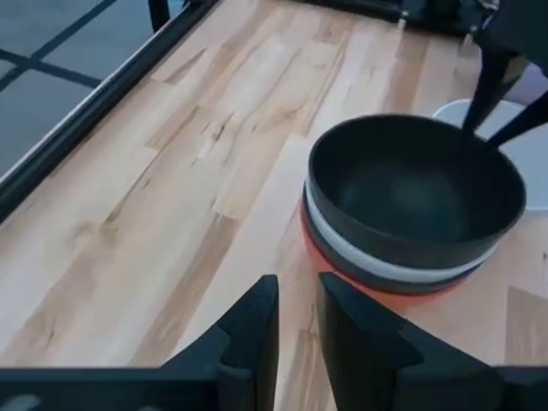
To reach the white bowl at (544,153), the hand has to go right.
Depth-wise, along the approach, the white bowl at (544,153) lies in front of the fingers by 11.6 inches.
